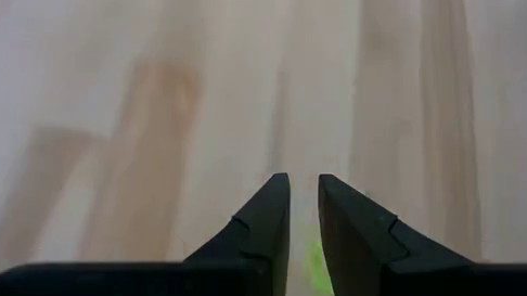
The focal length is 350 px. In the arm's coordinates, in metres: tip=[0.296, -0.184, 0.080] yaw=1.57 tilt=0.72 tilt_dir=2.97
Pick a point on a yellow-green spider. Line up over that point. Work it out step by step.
Yellow-green spider: pixel (316, 268)
Going straight down, the gripper lands at: (269, 217)
Offset right in the image ≈ 0.024 m
Offset up in the image ≈ -0.025 m
Image right, in the arm's axes = (cos(yaw), sin(yaw)) = (cos(1.57), sin(1.57)) = (0.001, 1.000)
Image up, in the arm's axes = (-sin(yaw), cos(yaw)) = (-1.000, 0.001)
Move = offset right * image right + offset up * image up = 0.024 * (0.001, 1.000) + (-0.025) * (-1.000, 0.001) = (0.025, 0.024) m
Goal = tip + move = (0.296, -0.184) + (0.025, 0.024) = (0.321, -0.160) m
Length of the move = sqrt(0.025^2 + 0.024^2) = 0.035 m
Lined up before the move (within 0.02 m)? 0.035 >= 0.02, so no
